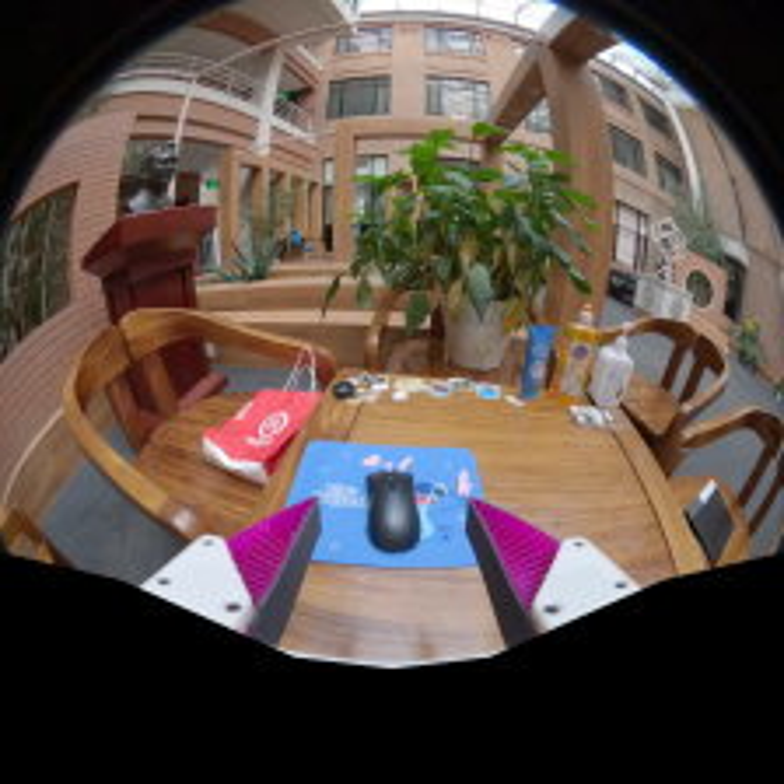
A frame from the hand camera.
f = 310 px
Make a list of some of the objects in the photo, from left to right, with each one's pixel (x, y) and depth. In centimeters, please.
- wooden chair: [173, 481], 56.7 cm
- red paper bag: [250, 446], 63.4 cm
- blue mouse pad: [330, 474], 41.3 cm
- black computer mouse: [393, 526], 30.6 cm
- small sticker: [488, 390], 64.0 cm
- blue tube: [540, 337], 55.3 cm
- orange liquid bottle: [579, 351], 53.5 cm
- white pump bottle: [614, 369], 53.6 cm

